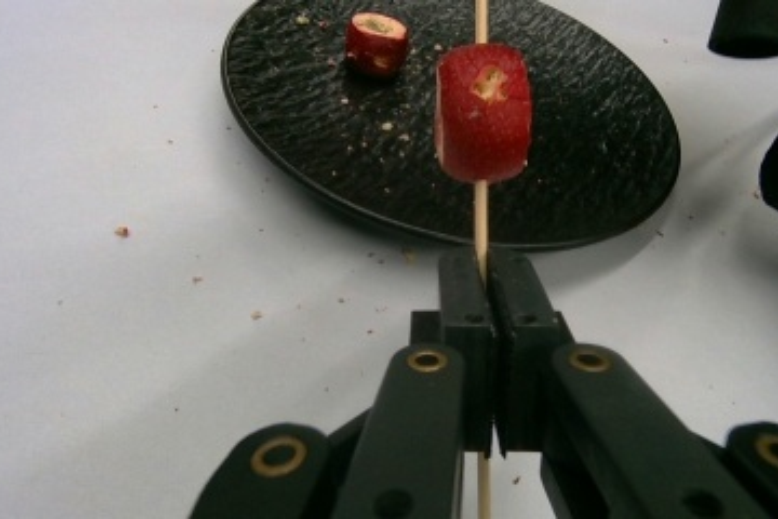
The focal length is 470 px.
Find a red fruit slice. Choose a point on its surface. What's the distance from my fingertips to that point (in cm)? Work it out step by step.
Where the fingertips would meet: at (472, 290), depth ≈ 11.4 cm
Red fruit slice: at (377, 33), depth ≈ 20.9 cm
Ahead = object depth − fingertip depth = 20.9 − 11.4 = 9.5 cm
Right of the fingertips ≈ -3.5 cm
Down from the fingertips ≈ -10.8 cm
Distance = √(ahead² + right² + down²) = √(9.5² + (-3.5)² + (-10.8)²) = 14.8 cm
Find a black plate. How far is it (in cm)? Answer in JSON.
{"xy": [316, 113], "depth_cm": 19.2}
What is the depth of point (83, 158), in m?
0.17
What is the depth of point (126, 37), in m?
0.22
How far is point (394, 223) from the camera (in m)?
0.15
